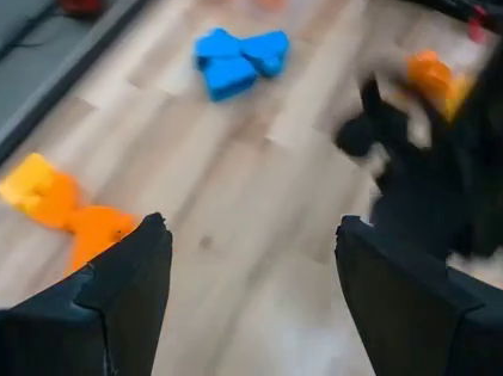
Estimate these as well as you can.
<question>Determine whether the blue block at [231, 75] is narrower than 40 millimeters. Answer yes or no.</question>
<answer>No</answer>
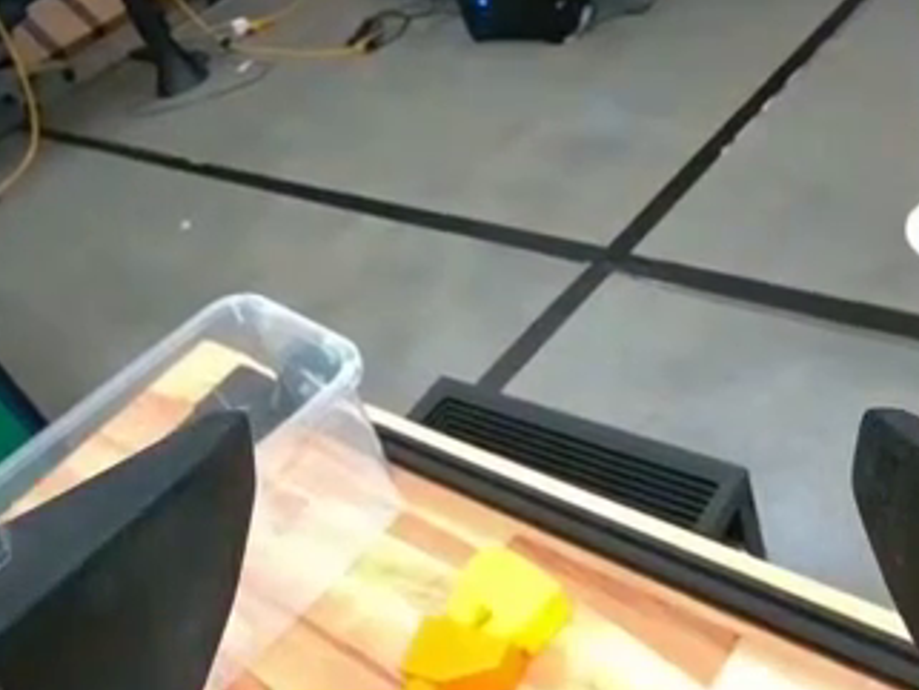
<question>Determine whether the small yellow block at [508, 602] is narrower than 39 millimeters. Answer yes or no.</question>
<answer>No</answer>
